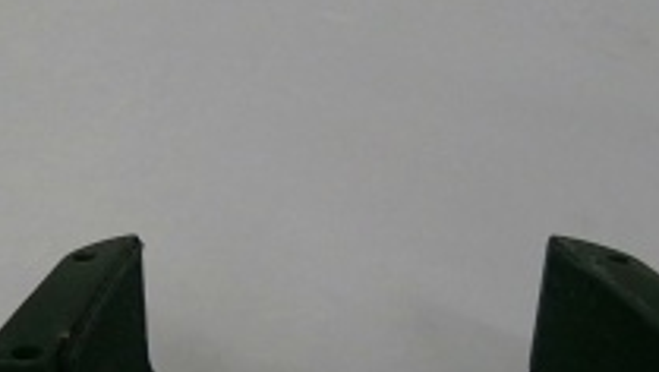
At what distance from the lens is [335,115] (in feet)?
0.620

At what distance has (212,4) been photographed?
230 mm

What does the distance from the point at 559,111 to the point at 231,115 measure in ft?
0.292

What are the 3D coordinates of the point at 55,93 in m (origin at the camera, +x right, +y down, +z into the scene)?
(-0.078, -0.026, 0.192)

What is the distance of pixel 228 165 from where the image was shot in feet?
0.565

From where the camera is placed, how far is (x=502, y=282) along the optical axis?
0.148 metres

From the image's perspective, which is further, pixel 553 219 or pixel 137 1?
pixel 137 1

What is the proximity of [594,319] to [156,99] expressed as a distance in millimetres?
139

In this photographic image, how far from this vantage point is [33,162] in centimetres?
17.0

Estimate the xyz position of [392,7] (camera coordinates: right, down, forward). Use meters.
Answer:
(0.020, -0.057, 0.232)

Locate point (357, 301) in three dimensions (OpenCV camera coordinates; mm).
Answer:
(6, 24, 142)

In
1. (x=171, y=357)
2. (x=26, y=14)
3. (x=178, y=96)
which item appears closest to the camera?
(x=171, y=357)

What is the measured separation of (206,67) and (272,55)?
0.067 ft

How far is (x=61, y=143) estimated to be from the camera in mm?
176

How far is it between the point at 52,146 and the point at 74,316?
115mm

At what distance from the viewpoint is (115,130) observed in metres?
0.180

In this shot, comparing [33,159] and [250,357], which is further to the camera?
[33,159]

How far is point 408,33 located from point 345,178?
0.070m

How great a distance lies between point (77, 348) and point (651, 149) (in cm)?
16.1

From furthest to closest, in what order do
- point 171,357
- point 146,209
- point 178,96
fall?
1. point 178,96
2. point 146,209
3. point 171,357

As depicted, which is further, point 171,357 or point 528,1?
point 528,1

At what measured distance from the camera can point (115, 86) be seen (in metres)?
0.195

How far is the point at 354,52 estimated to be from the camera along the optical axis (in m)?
0.212
